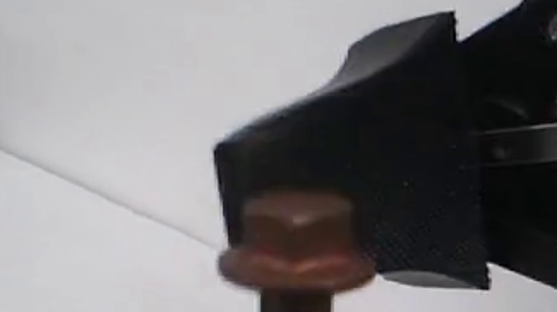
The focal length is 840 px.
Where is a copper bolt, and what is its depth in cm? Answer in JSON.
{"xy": [300, 259], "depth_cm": 10.3}
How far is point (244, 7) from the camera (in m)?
0.694
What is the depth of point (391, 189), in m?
0.185
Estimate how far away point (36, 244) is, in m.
0.683
